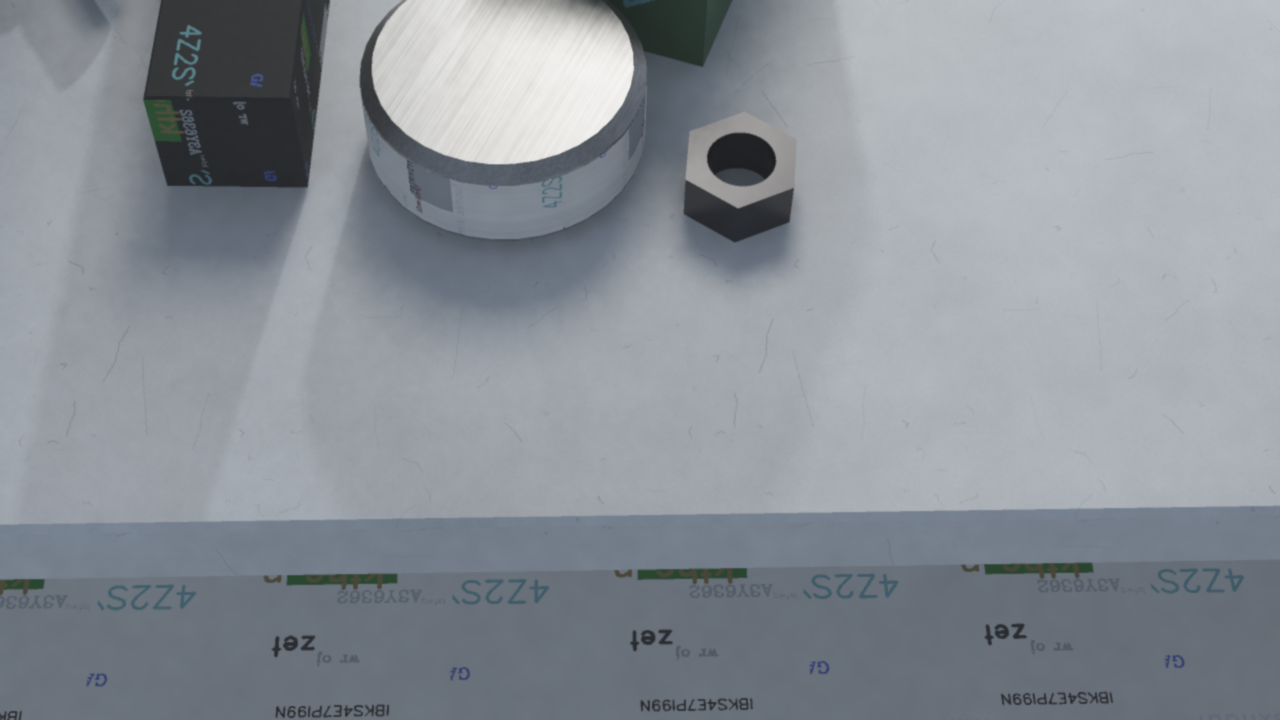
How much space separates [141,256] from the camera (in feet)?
1.97

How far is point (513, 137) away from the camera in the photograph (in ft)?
1.91

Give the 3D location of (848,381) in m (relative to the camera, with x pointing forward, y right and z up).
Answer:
(0.580, 0.060, -0.006)

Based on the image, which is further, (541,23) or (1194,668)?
(1194,668)

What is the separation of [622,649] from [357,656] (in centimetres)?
19.3

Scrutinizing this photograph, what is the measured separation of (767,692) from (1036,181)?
0.90 meters

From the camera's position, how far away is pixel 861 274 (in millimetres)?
601

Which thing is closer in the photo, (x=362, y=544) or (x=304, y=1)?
(x=362, y=544)

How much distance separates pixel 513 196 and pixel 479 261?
0.03 m

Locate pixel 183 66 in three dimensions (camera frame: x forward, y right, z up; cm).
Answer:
(58.7, -13.2, 8.5)

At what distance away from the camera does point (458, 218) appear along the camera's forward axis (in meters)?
0.59

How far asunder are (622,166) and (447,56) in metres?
0.06

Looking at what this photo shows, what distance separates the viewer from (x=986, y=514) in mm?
557

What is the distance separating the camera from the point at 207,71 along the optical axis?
23.06 inches

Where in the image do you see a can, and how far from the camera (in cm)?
(504, 112), 58.7 cm

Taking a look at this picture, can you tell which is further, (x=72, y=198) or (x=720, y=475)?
(x=72, y=198)

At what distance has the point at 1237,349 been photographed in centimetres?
58.8

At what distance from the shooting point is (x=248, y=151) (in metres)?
0.60
